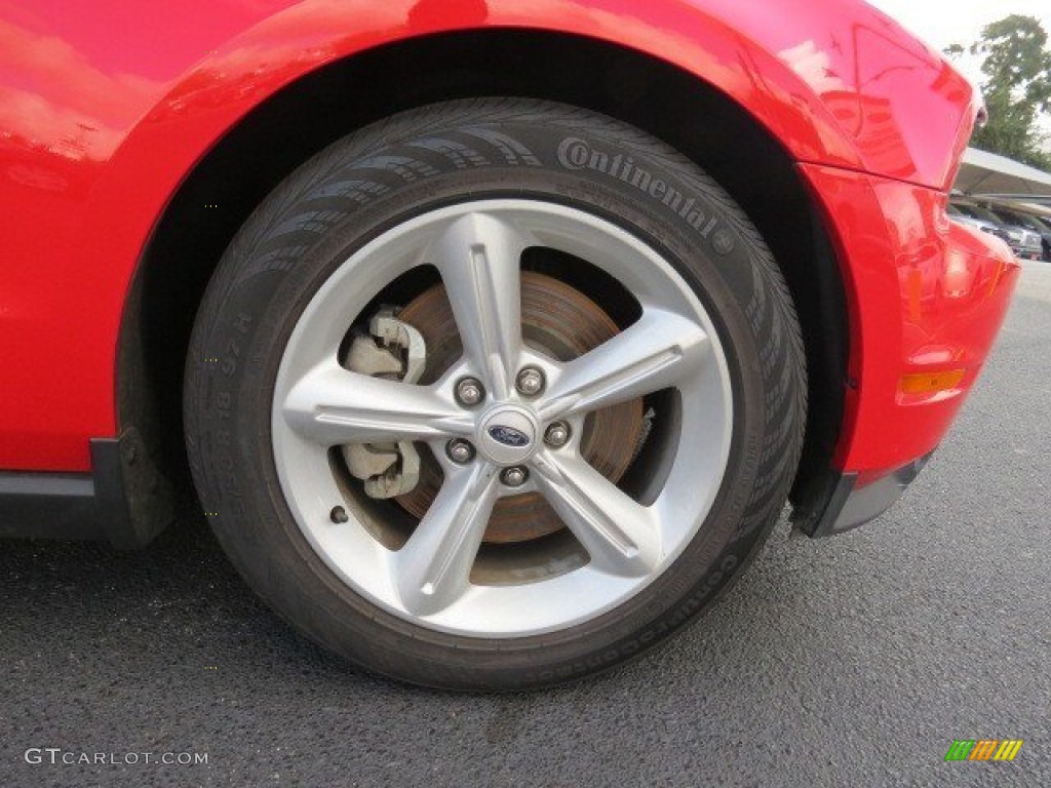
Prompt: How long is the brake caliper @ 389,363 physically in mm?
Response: It's about 217 millimetres long.

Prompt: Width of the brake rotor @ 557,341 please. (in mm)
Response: Close to 313 millimetres.

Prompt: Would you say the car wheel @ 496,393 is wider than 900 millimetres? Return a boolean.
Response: False

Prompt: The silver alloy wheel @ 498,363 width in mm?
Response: I'd put it at 503 millimetres.

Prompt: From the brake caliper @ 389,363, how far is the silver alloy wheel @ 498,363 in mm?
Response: About 135 millimetres.

